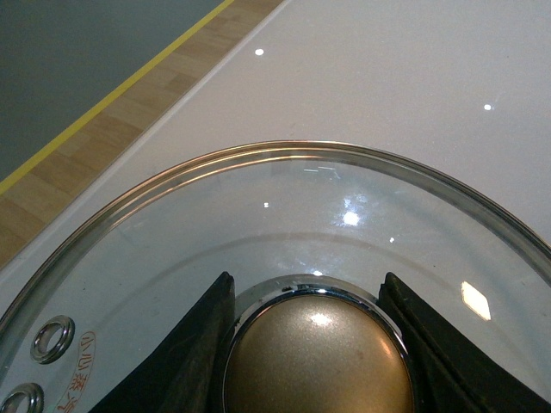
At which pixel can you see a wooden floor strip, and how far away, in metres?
(104,130), 1.381 metres

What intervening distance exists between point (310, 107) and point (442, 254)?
15.4 centimetres

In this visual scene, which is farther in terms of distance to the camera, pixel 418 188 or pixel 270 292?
pixel 418 188

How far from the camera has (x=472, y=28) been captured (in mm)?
312

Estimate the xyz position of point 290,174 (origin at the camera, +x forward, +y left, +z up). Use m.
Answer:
(0.185, -0.009, 0.020)

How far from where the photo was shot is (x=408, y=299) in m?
0.085

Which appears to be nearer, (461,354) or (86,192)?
(461,354)

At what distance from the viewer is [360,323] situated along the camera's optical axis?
0.079 meters

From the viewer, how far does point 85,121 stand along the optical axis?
142.3cm

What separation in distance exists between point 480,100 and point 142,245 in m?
0.260

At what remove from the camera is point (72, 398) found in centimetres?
13.5

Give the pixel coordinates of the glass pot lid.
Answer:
(283, 223)

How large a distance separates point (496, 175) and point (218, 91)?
0.702ft

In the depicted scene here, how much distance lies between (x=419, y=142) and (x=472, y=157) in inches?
1.37

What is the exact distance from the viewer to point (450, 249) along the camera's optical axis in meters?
0.163

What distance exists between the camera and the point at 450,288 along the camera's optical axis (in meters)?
0.158

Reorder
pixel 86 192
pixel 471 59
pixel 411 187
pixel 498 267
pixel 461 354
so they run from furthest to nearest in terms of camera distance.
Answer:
1. pixel 471 59
2. pixel 86 192
3. pixel 411 187
4. pixel 498 267
5. pixel 461 354

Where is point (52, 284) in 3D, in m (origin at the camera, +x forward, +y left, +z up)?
(0.148, 0.097, -0.032)

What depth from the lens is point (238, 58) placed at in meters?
0.310
